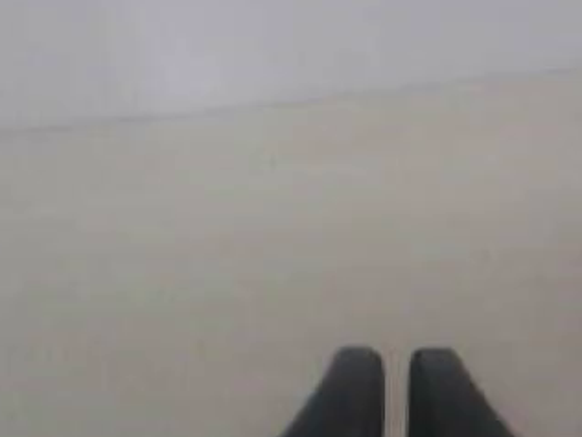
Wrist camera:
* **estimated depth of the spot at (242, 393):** 33.6 cm.
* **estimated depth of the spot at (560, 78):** 51.6 cm.
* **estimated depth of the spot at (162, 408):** 34.0 cm.
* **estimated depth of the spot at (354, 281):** 38.3 cm.
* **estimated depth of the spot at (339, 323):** 36.0 cm.
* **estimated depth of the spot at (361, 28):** 52.8 cm.
